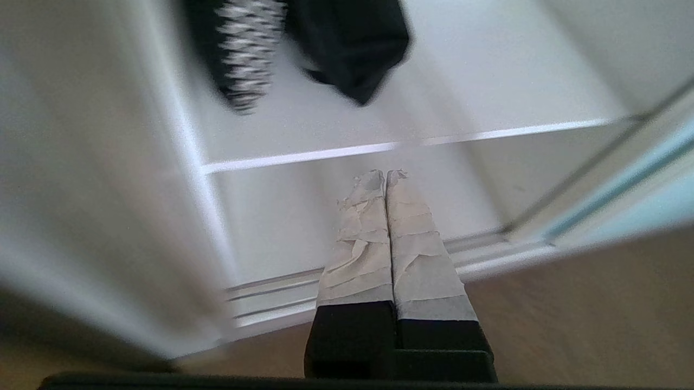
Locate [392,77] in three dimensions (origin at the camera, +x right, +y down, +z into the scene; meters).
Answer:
(0.070, -0.192, 0.551)

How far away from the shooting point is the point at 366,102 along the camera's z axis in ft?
1.647

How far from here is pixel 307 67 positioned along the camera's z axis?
20.25 inches

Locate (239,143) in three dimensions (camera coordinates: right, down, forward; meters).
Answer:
(-0.130, -0.068, 0.422)

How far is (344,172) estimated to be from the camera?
1.003 m

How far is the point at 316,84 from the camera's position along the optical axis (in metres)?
0.506

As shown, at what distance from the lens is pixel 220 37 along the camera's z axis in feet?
1.385

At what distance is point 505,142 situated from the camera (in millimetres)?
954

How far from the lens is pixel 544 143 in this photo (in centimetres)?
83.5

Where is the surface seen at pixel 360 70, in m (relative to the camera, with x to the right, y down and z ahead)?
(0.017, -0.173, 0.469)

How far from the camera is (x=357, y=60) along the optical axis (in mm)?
458

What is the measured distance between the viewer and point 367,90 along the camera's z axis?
49.0cm
